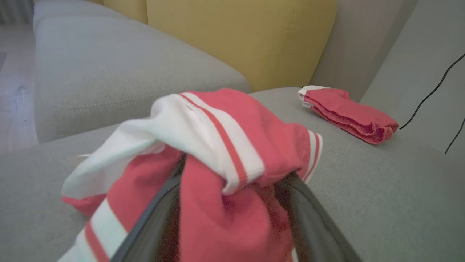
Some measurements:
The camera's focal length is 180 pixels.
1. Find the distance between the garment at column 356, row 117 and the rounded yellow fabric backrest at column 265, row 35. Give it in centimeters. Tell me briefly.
It's about 41.5 centimetres.
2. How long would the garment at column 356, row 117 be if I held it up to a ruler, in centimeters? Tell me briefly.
I'd put the garment at column 356, row 117 at 16.9 centimetres.
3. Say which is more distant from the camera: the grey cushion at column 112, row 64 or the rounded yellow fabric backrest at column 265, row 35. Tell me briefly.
the rounded yellow fabric backrest
